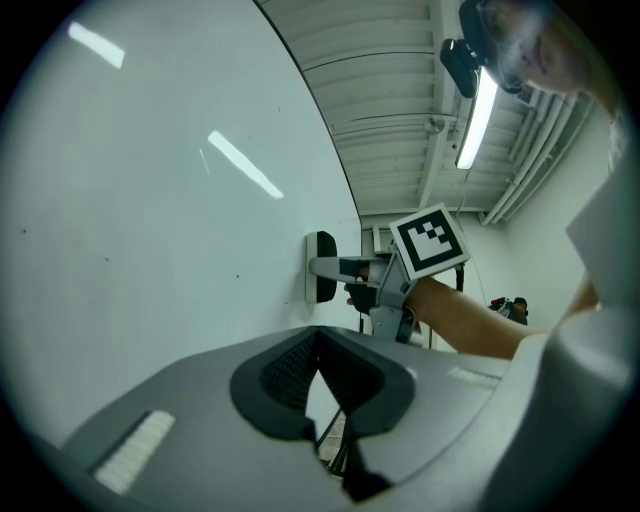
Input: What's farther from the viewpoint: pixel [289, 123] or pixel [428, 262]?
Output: Pixel [289, 123]
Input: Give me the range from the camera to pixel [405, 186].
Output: 1.720 m
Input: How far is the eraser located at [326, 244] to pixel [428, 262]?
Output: 0.141 m
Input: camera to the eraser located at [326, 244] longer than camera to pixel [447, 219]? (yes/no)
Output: Yes
